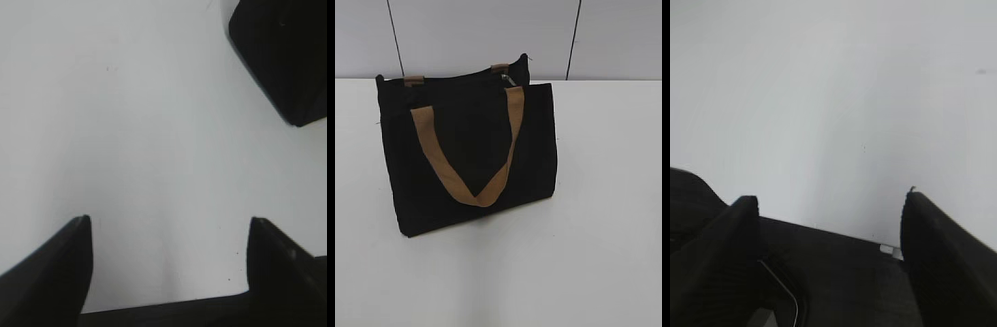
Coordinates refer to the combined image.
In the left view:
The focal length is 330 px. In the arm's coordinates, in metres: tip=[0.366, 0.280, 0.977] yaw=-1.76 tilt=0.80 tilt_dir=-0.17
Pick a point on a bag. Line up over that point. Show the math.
Bag: pixel (309, 58)
Where the gripper would land: (167, 282)
Error right in the picture ≈ 0.136 m
Error up in the picture ≈ 0.202 m
Picture right, in the arm's axes = (cos(yaw), sin(yaw)) = (cos(-1.76), sin(-1.76)) = (-0.188, -0.982)
Picture up, in the arm's axes = (-sin(yaw), cos(yaw)) = (0.982, -0.188)
Move = error right × picture right + error up × picture up = 0.136 × (-0.188, -0.982) + 0.202 × (0.982, -0.188) = (0.173, -0.172) m
New position = tip + move = (0.366, 0.280) + (0.173, -0.172) = (0.539, 0.108) m
Distance to move = √(0.173² + (-0.172)²) = 0.244 m
Lined up to begin with (within 0.02 m)? 0.244 ≥ 0.02, so no
